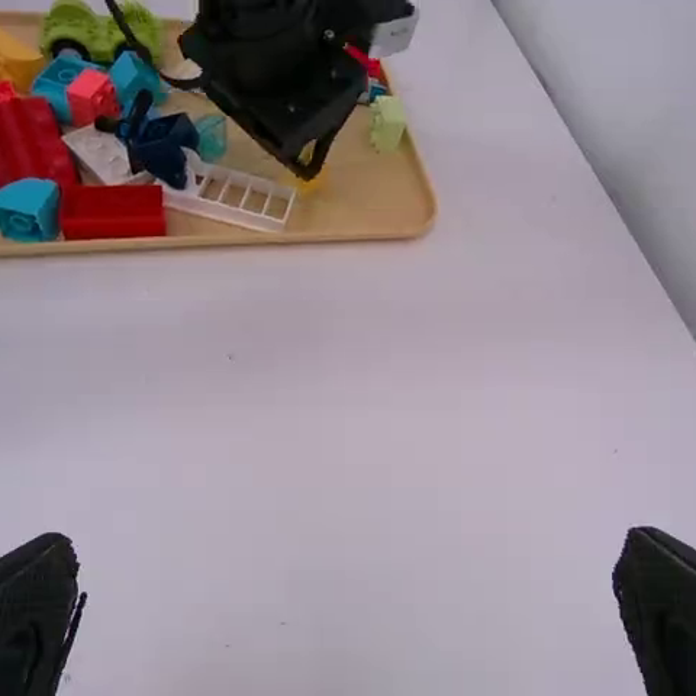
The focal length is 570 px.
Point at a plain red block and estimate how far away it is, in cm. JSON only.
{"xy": [94, 210], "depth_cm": 36.6}
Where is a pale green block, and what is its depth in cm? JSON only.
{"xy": [389, 123], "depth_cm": 46.1}
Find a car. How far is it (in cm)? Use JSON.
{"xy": [73, 28], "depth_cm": 45.4}
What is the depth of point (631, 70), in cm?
50.3
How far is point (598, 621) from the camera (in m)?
0.309
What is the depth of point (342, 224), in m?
0.429
